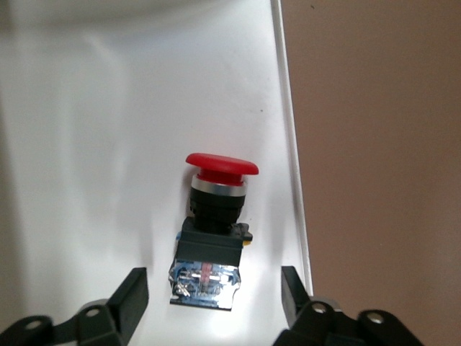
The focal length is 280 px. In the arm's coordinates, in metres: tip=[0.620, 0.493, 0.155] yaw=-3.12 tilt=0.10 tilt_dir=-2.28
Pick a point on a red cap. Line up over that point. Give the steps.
Red cap: pixel (220, 169)
Where the gripper would land: (213, 275)
Error right in the picture ≈ 0.004 m
Error up in the picture ≈ 0.063 m
Picture right, in the arm's axes = (cos(yaw), sin(yaw)) = (cos(-3.12), sin(-3.12)) = (-1.000, -0.022)
Picture up, in the arm's axes = (-sin(yaw), cos(yaw)) = (0.022, -1.000)
Move = error right * picture right + error up * picture up = 0.004 * (-1.000, -0.022) + 0.063 * (0.022, -1.000) = (-0.003, -0.063) m
New position = tip + move = (0.620, 0.493) + (-0.003, -0.063) = (0.617, 0.430) m
Length of the move = sqrt((-0.003)^2 + (-0.063)^2) = 0.063 m
Lined up already (within 0.02 m)? 0.063 >= 0.02, so no
